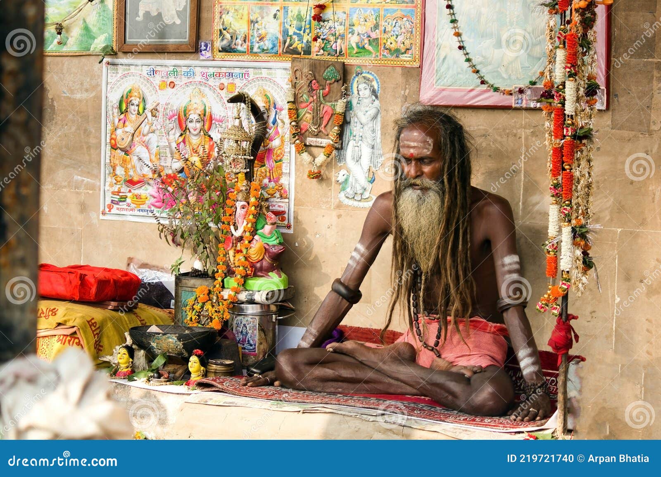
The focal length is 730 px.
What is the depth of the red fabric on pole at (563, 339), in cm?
389.3
